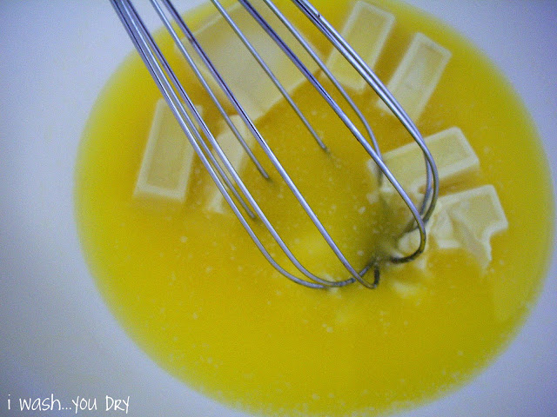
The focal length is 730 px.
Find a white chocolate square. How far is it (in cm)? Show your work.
Position in the image: (463, 223)
Edge pixels: (398, 247), (503, 210)
Span in the image = √((503 − 398)² + (247 − 210)²) = 111 px
Physical span ≈ 3.0 cm
Distance = focal length × physical span ÷ span in the image = 730 × 3.0 ÷ 111 = 19.7 cm
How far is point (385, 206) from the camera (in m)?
0.201
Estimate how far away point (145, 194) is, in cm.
20.2
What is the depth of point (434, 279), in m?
0.196
